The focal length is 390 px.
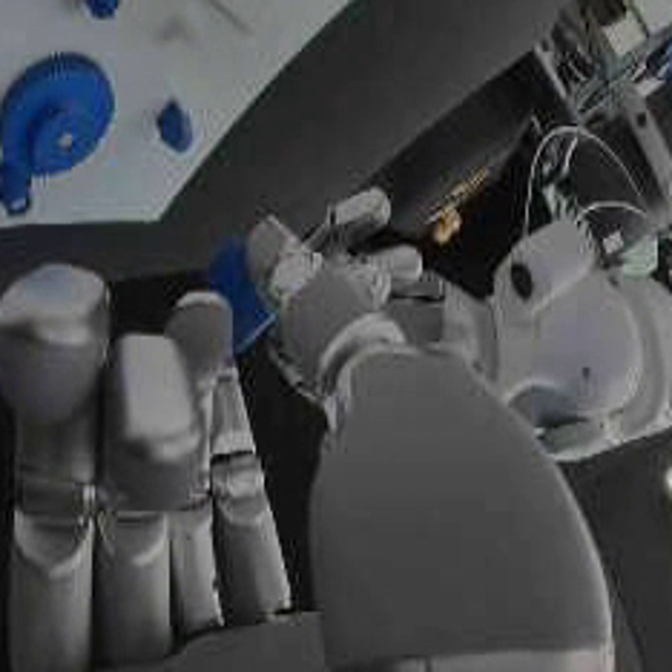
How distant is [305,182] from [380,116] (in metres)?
0.119

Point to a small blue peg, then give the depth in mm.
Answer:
[173, 130], 217 mm

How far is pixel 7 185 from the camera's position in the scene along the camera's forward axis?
151mm

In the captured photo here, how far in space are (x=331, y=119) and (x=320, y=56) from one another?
0.372 feet

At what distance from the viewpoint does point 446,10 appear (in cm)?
32.2

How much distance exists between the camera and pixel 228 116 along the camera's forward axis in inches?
10.68

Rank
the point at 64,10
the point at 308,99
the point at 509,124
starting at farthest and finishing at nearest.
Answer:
the point at 509,124 > the point at 308,99 > the point at 64,10

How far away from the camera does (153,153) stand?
0.246m

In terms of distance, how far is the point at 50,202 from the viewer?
0.666 feet

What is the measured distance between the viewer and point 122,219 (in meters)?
0.283

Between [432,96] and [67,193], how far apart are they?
46.5 cm

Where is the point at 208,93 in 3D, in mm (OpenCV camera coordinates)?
(-81, -132, 234)

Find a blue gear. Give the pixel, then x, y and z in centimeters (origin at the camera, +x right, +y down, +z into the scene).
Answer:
(50,119), at (-12.8, -8.5, 14.0)

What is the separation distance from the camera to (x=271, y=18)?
0.695 feet

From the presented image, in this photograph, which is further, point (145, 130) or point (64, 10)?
point (145, 130)

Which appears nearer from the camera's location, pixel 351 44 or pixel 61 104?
pixel 61 104

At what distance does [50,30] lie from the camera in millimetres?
121

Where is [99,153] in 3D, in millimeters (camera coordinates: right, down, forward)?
(-144, -96, 206)

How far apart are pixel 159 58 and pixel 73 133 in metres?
0.059
